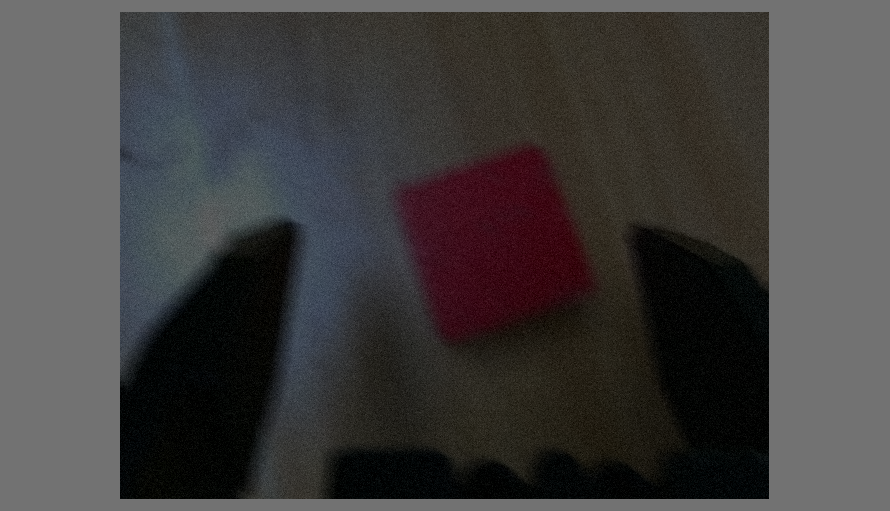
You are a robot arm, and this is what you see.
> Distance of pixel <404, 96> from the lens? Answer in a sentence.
I'd estimate 184 mm.
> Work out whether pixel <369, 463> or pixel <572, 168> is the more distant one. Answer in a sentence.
Pixel <572, 168> is deeper.
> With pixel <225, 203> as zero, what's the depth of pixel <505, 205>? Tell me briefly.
About -27 mm.
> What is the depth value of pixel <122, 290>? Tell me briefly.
Depth: 172 mm.
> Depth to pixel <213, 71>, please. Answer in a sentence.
Its depth is about 183 mm.
